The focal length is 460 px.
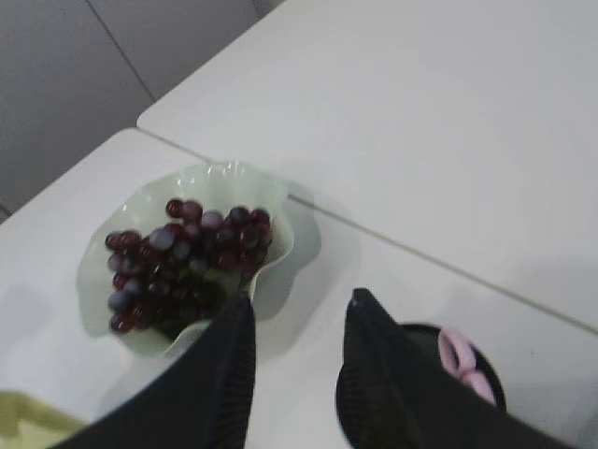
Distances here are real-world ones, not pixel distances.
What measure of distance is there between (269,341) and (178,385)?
1.078 feet

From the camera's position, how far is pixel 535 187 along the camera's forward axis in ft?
1.35

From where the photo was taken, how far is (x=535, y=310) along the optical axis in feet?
1.12

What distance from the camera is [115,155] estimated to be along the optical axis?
68.0cm

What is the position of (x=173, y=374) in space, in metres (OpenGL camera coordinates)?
(-0.022, -0.029, -0.080)

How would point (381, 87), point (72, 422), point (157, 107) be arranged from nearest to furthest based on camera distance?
point (72, 422) < point (381, 87) < point (157, 107)

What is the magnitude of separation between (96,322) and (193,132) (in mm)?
331

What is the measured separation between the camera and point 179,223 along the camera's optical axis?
389 mm

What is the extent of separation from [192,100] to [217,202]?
29.1 cm

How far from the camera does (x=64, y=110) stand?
0.99 metres

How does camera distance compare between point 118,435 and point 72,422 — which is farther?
point 72,422

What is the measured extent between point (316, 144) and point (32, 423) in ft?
1.27

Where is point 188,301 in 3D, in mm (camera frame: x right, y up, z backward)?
(-98, -82, -397)

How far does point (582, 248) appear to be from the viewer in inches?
14.21

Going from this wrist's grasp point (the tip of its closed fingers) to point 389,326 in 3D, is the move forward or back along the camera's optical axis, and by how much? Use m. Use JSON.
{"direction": "back", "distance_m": 0.024}

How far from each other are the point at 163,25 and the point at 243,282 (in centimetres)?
88.0

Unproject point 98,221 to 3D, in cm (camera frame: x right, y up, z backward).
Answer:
(-25.7, -1.9, -58.4)

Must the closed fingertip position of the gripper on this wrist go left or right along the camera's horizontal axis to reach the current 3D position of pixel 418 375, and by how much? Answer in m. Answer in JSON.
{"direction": "right", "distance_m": 0.021}

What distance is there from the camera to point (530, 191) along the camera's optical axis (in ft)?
1.35

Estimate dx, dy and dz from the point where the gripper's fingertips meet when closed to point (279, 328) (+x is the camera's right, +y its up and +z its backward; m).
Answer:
(-0.018, -0.081, -0.277)

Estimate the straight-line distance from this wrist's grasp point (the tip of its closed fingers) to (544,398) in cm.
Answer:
26.1

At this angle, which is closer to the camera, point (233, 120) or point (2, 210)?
point (233, 120)

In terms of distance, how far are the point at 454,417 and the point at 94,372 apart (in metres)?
0.44

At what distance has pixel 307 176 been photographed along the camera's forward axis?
1.698 ft

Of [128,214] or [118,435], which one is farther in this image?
[128,214]

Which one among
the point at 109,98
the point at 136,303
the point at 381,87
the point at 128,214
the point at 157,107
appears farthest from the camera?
the point at 109,98

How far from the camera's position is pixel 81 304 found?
41.1 cm
